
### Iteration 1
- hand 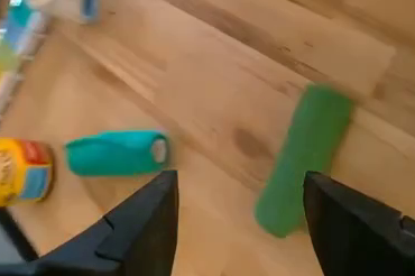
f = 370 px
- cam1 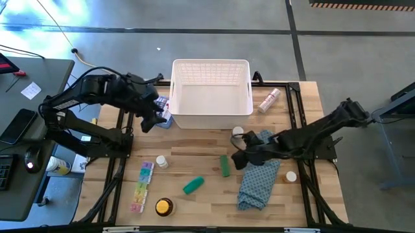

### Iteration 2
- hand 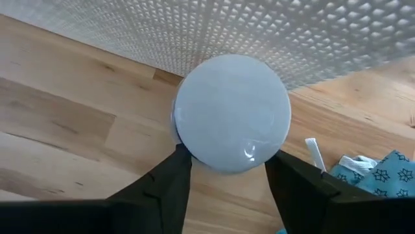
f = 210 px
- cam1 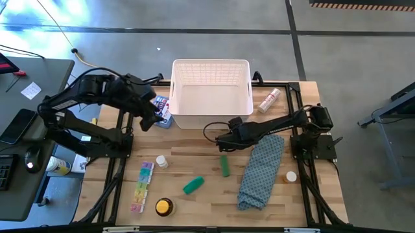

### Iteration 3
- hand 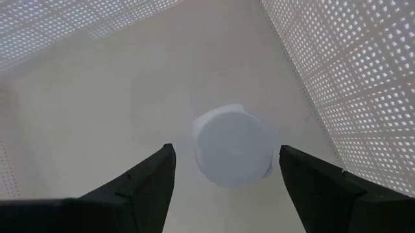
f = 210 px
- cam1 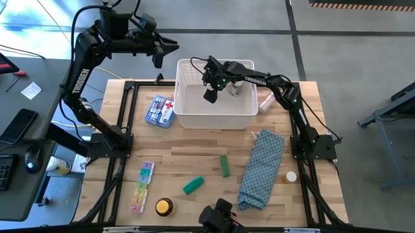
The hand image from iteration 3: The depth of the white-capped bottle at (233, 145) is 0.111m.
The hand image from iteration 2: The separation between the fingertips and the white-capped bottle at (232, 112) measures 0.027m.
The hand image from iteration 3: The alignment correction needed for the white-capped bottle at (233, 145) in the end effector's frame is 0.001m right and 0.003m up.
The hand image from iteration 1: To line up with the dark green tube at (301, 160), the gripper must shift right.
